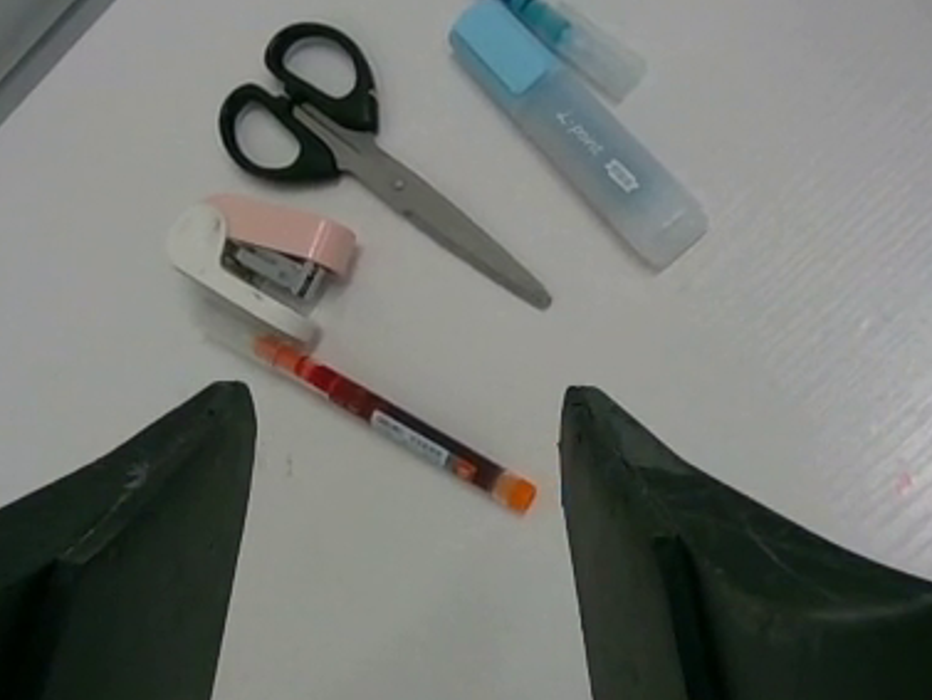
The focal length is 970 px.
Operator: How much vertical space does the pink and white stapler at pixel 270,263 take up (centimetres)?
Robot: 2.6
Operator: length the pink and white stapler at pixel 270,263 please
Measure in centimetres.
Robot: 5.8
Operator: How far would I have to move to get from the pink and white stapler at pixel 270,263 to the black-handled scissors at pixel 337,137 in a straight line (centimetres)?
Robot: 5.6
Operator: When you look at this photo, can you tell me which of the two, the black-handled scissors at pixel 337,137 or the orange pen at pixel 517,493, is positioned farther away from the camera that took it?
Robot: black-handled scissors
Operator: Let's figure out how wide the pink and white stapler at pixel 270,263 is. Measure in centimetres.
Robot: 3.9
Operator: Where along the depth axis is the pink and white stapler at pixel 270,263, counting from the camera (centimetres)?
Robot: 33.3
